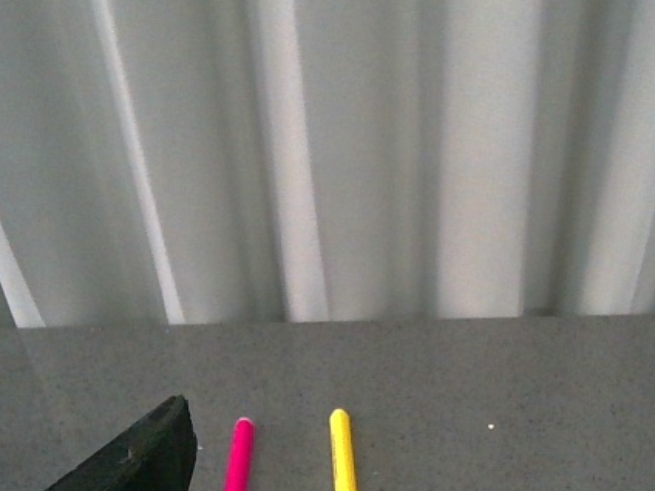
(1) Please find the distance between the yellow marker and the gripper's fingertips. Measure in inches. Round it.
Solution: 15 in, roughly.
